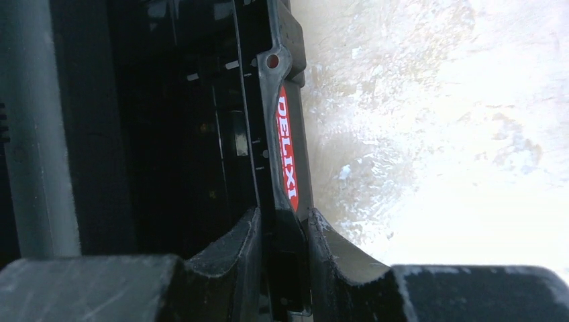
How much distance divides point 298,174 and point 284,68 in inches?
2.15

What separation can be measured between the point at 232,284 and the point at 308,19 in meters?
0.29

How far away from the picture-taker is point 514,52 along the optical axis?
0.26 meters

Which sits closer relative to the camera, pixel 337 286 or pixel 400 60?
pixel 337 286

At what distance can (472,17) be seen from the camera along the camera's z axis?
0.863 feet

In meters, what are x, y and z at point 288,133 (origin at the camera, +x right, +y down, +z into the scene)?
(0.003, -0.015, 0.150)

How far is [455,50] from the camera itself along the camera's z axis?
0.876ft

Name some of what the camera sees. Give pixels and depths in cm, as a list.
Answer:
- lid handle (286, 144): 14.8 cm

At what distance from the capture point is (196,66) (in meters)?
0.20

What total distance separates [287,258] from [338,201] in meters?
0.16

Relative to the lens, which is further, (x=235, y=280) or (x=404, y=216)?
(x=404, y=216)

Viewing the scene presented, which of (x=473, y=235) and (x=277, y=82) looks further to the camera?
(x=473, y=235)

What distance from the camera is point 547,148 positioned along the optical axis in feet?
0.84

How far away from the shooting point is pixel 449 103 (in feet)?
0.89

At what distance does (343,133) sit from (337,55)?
0.08 metres

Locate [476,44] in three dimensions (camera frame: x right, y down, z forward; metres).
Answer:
(0.181, -0.109, 0.263)

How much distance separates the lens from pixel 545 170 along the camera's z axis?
0.847 ft

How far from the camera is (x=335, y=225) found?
0.30 metres
